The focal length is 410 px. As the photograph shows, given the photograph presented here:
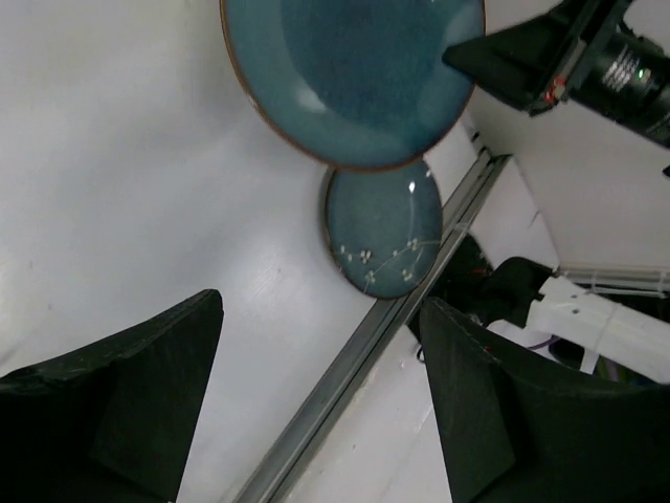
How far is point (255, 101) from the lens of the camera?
0.911ft

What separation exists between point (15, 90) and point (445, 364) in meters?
0.39

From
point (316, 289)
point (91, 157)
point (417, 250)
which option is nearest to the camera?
point (91, 157)

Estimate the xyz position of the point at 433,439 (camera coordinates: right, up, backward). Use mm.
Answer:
(154, -286, -636)

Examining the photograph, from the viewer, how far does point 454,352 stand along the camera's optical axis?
0.10 metres

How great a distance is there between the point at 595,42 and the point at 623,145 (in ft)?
1.36

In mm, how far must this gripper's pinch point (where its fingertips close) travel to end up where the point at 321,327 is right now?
363

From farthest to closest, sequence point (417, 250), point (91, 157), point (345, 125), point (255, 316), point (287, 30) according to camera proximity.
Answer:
point (417, 250) → point (255, 316) → point (91, 157) → point (345, 125) → point (287, 30)

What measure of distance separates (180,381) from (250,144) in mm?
369

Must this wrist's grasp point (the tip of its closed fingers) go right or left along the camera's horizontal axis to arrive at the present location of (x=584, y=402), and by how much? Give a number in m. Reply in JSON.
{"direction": "right", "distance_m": 0.037}

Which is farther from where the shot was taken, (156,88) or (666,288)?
(666,288)

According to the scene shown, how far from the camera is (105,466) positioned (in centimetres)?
7.6

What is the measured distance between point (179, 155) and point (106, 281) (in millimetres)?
135

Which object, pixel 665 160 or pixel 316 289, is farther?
pixel 665 160

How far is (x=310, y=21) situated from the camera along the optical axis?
0.941ft

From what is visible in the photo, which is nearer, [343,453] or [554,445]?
[554,445]

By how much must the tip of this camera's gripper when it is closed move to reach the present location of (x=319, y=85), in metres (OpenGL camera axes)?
(-0.005, 0.140, -0.148)

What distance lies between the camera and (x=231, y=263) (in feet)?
1.42

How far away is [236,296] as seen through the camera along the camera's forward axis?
43.6cm

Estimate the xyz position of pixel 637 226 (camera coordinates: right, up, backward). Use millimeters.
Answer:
(524, 49, -705)

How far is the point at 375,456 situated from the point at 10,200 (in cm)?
50.2

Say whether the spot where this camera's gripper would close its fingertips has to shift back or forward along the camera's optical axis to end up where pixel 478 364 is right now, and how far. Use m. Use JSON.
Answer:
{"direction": "back", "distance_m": 0.063}

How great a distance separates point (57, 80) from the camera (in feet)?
1.10

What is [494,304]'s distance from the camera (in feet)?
1.76

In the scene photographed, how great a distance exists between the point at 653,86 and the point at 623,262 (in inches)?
22.79

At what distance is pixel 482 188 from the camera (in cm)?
72.4

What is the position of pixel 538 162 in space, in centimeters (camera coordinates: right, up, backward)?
(36.6, 16.6, -73.5)
